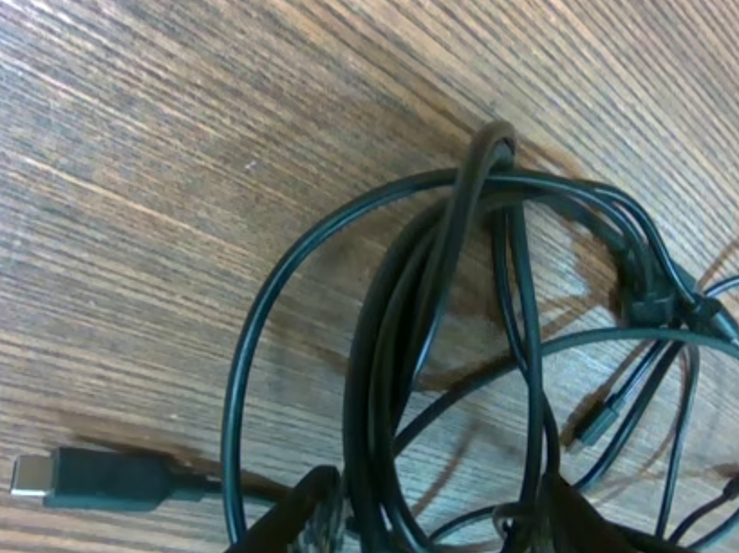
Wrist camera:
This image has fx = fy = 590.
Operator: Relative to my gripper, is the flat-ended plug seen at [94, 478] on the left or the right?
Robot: Left.
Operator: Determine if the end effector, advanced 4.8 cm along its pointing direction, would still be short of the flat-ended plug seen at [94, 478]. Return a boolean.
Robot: False
